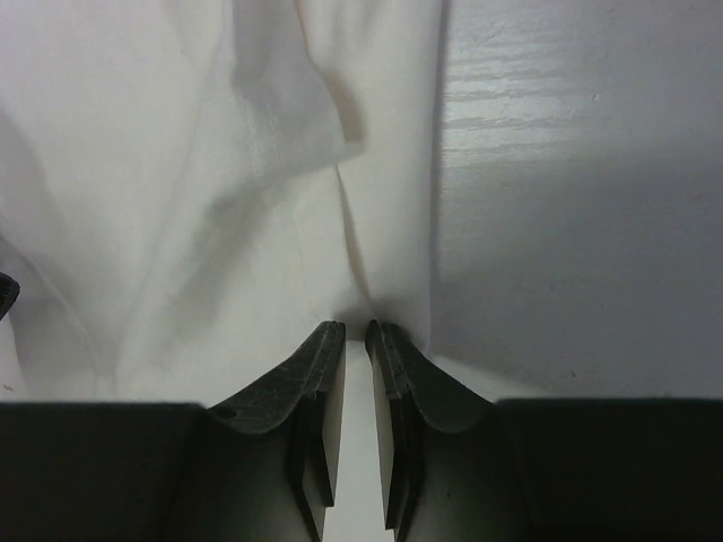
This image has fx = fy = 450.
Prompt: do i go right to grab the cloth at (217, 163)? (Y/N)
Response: N

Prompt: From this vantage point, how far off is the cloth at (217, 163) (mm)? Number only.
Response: 135

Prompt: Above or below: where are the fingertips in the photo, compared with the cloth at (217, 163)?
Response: below

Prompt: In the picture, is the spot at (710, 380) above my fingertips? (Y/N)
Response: N

